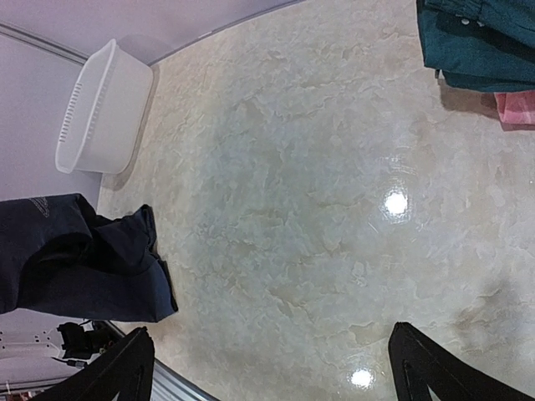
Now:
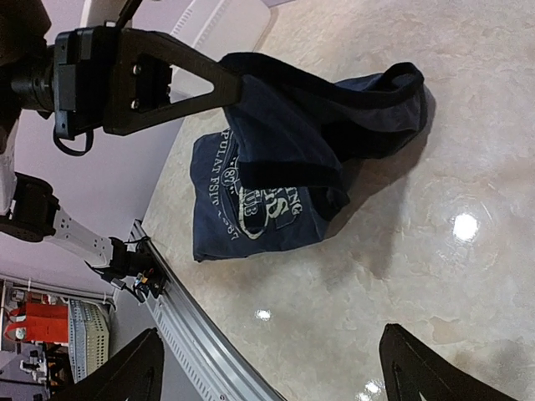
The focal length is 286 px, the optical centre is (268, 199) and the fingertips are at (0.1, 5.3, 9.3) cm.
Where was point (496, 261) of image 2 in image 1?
[391, 268]
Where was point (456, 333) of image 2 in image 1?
[375, 334]
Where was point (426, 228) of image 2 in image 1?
[323, 254]
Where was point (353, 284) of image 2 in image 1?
[277, 315]
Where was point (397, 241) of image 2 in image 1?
[302, 272]
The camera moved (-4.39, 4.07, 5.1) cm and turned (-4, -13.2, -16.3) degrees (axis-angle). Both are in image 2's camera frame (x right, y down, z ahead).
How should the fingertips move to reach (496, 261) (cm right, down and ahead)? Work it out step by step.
Same point in image 1: (391, 268)
Lens distortion: too large to triangulate
Depth ≈ 21.1 cm
Right of the camera ≈ 22.0 cm
Down from the camera ≈ 6.0 cm
Offset = (right, down, depth) - fingertips = (22.0, 6.0, 21.1) - (0.1, 5.3, 9.3) = (21.9, 0.7, 11.8) cm
Would closing now pinch that exact spot? no
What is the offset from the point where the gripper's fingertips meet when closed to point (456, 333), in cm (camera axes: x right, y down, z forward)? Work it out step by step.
Same point in image 1: (375, 334)
Lens distortion: too large to triangulate
Depth ≈ 21.7 cm
Right of the camera ≈ 18.5 cm
Down from the camera ≈ 13.2 cm
Offset = (right, down, depth) - fingertips = (18.5, 13.2, 21.7) - (0.1, 5.3, 9.3) = (18.4, 7.9, 12.4) cm
Would closing now pinch that exact spot? no
